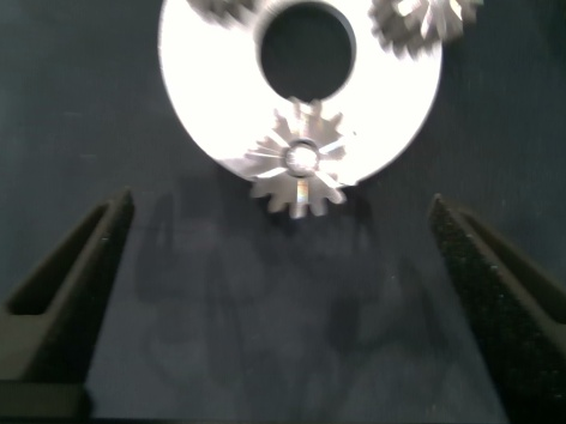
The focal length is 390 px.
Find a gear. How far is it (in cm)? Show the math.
Pixel: (415, 23)
Endpoints: (374, 28), (463, 28)
Apparent span = 463 - 374 = 89 px
True span: about 3.8 cm
Depth = focal length * true span / apparent span = 390 * 3.8 / 89 = 16.7 cm
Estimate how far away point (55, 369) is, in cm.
7.3
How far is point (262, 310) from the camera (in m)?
0.21
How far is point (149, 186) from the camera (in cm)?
19.6
